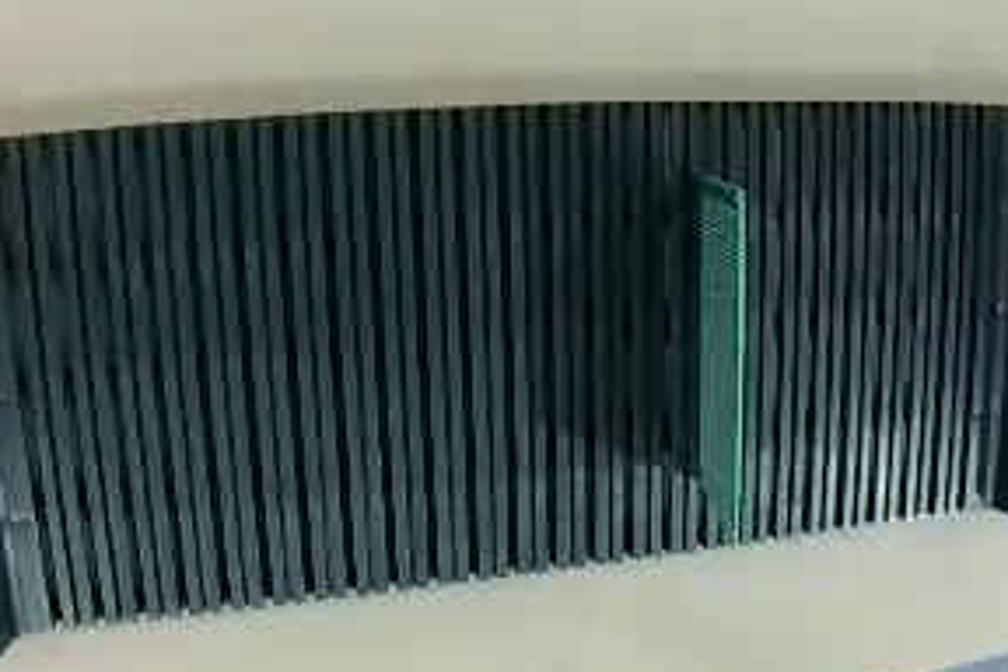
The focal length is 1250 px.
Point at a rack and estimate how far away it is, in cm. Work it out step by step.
Location: (348, 362)
Edge pixels: (463, 111), (525, 572)
Size in pixels = sqrt((525 - 463)^2 + (572 - 111)^2) = 465 px
True size ≈ 17.5 cm
Depth = focal length * true size / size in pixels = 1250 * 17.5 / 465 = 47.0 cm
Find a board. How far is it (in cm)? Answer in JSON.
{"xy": [722, 348], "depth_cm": 44.1}
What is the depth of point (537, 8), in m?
0.45
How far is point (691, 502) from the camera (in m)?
0.49
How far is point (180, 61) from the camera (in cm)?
41.9
